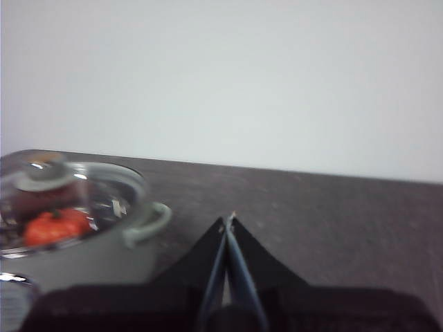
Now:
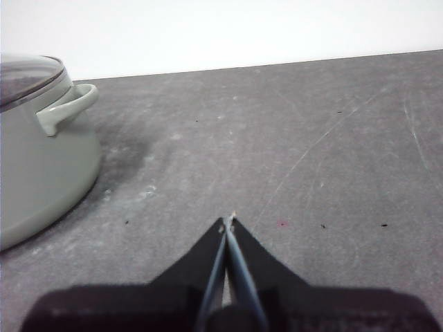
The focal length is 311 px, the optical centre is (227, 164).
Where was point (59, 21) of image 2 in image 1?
[136, 111]
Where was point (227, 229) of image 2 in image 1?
on the gripper
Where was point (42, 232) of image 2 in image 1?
hidden
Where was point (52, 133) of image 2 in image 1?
[132, 248]
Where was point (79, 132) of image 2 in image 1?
[149, 243]
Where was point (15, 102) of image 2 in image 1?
[113, 225]
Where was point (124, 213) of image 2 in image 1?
hidden
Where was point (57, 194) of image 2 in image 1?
hidden
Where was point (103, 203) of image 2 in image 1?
hidden
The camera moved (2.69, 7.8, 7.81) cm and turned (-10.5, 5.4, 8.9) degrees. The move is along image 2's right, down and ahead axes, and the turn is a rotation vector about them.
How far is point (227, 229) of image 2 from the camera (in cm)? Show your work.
Match in image 1: it moves with the camera, so can't triangulate
Estimated depth ≈ 11.6 cm
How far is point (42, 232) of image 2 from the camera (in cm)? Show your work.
Match in image 1: hidden, so can't triangulate
Estimated depth ≈ 32.8 cm
